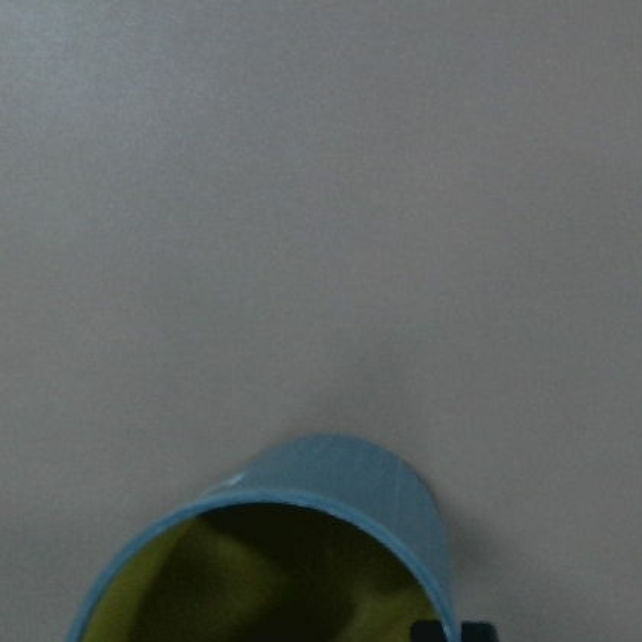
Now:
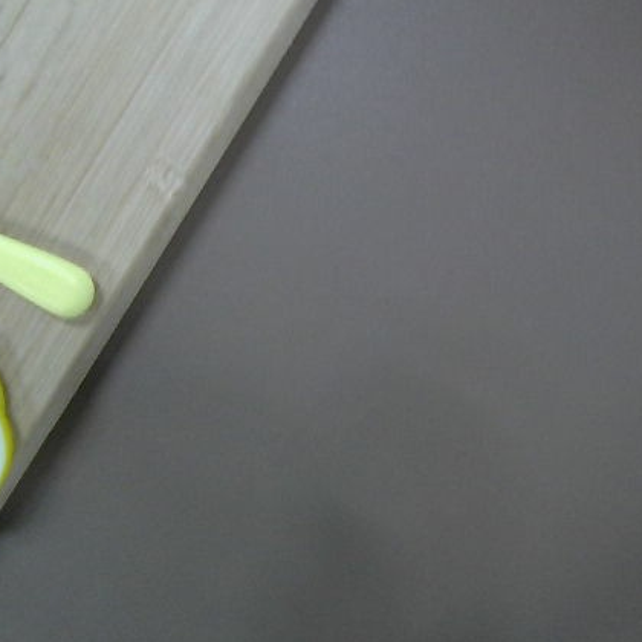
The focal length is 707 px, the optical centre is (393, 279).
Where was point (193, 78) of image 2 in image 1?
out of view
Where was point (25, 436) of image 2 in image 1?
out of view
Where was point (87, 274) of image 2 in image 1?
out of view
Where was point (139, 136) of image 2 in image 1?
out of view
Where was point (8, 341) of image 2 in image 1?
out of view
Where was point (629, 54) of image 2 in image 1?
out of view
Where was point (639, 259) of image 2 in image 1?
out of view
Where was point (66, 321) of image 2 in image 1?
out of view
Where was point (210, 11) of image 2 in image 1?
out of view
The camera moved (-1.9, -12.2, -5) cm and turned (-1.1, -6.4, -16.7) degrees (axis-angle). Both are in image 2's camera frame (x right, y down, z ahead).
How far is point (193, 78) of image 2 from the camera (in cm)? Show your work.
Same point in image 1: out of view, so can't triangulate
Depth by eye ≈ 30.1 cm
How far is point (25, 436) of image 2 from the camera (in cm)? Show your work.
Same point in image 1: out of view, so can't triangulate
Depth by eye ≈ 29.9 cm
